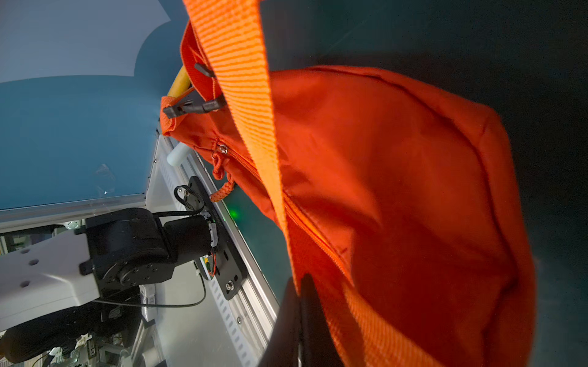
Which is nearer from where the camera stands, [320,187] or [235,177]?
[320,187]

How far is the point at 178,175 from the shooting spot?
43.4 cm

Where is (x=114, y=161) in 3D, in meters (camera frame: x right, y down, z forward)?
(-0.441, -0.031, 0.505)

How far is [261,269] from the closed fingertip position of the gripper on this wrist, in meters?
0.201

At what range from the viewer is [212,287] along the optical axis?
361 millimetres

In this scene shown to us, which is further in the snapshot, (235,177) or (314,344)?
(235,177)

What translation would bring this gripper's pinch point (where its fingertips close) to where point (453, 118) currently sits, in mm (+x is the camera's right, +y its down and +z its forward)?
(98, -85, 39)

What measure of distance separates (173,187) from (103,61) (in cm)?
24.8

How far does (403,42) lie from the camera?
15.3cm

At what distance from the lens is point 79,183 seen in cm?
48.6

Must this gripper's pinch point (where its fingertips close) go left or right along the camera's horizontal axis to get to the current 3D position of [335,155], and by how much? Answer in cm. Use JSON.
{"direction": "right", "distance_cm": 3.0}

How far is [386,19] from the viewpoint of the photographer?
0.526 feet

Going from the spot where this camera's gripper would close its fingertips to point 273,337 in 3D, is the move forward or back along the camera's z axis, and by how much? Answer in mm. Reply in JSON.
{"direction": "back", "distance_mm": 32}

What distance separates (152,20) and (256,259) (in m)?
0.441

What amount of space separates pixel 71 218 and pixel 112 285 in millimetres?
410

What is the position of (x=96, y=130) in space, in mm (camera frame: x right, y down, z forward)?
(-425, -88, 441)

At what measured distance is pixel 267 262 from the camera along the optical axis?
0.269 m

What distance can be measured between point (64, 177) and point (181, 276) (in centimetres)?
33.3

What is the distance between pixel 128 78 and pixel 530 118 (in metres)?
0.579

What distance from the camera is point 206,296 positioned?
1.240 feet

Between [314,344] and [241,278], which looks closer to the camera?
[314,344]

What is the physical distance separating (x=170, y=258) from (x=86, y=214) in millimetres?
407

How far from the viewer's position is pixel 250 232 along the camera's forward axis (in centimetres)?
29.0

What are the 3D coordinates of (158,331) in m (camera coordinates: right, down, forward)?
(-0.373, 0.403, 0.567)

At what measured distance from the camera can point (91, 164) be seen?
477mm

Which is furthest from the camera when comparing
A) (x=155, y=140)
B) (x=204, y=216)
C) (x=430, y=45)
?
(x=155, y=140)

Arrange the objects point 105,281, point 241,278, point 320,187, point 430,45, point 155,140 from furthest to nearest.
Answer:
point 155,140, point 241,278, point 105,281, point 320,187, point 430,45
